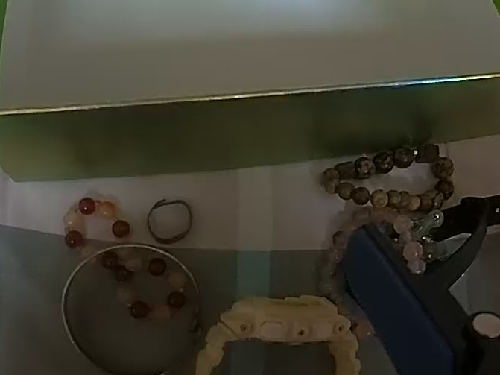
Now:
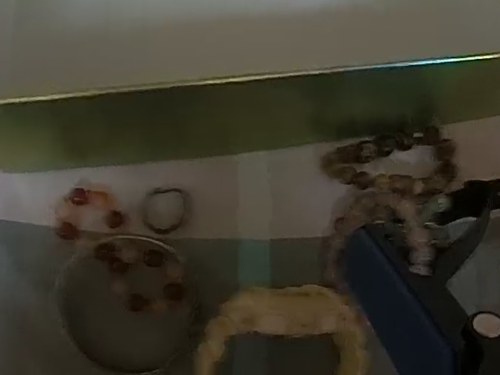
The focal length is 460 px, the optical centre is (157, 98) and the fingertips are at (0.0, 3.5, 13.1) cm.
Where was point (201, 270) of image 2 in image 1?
[203, 280]
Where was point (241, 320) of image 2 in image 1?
[240, 328]
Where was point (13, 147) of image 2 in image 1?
[25, 156]
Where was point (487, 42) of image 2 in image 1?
[486, 63]
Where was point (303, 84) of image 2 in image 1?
[304, 102]
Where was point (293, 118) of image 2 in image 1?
[294, 134]
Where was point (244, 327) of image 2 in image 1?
[243, 334]
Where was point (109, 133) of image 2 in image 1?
[118, 146]
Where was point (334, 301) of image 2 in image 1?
[330, 311]
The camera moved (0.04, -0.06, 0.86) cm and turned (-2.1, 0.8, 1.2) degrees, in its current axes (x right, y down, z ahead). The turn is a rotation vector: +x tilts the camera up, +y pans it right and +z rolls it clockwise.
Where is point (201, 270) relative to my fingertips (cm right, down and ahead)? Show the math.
In image 1: (203, 280)
Lens distortion: too large to triangulate
Depth ≈ 18.4 cm
Right of the camera ≈ 1.8 cm
Down from the camera ≈ 7.3 cm
Offset = (right, down, depth) - fingertips = (1.8, 7.3, 18.4) - (0.0, 3.5, 13.1) = (1.8, 3.8, 5.3) cm
Is that point where the fingertips would close? no
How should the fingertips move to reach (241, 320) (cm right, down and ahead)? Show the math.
In image 1: (240, 328)
Lens distortion: too large to triangulate
Depth ≈ 14.6 cm
Right of the camera ≈ 3.0 cm
Down from the camera ≈ 7.8 cm
Offset = (right, down, depth) - fingertips = (3.0, 7.8, 14.6) - (0.0, 3.5, 13.1) = (3.0, 4.3, 1.5) cm
Is that point where the fingertips would close? no
